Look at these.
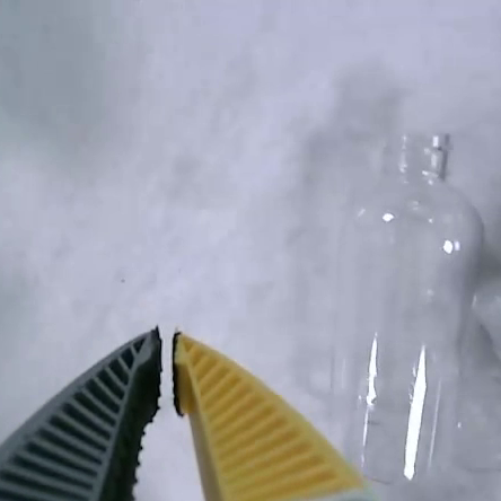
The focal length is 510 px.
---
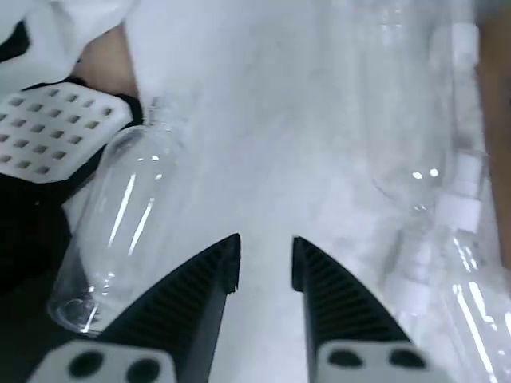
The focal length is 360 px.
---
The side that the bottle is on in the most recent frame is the left.
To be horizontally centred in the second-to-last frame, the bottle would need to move left.
